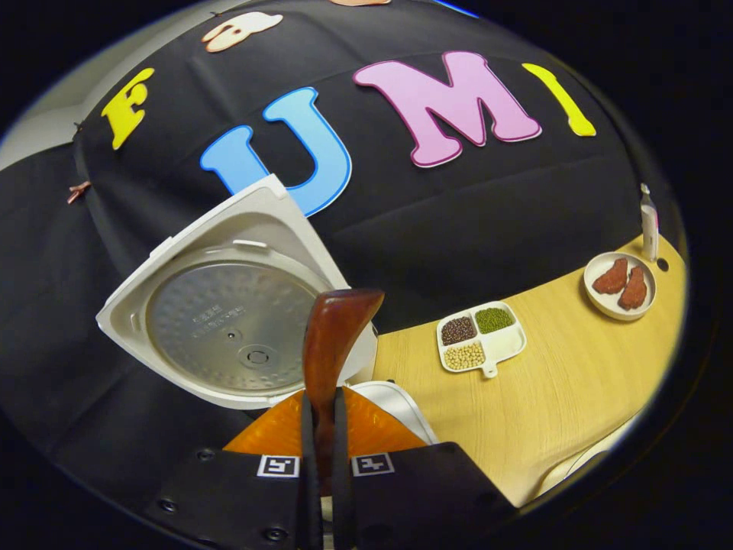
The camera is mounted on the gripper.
Find which of the cooker lid @ (228, 321) and the wooden spoon @ (335, 328) lies farther from the camera. The cooker lid
The surface at (508, 323) nearer to the lens than the surface at (279, 318)? No
Is the surface at (114, 300) nearer to the point the photo was taken from than the surface at (259, 134)? Yes
Depth to the surface at (270, 328), please. Approx. 20.0 centimetres
What distance separates the surface at (389, 336) from the camera? Approx. 54.9 centimetres
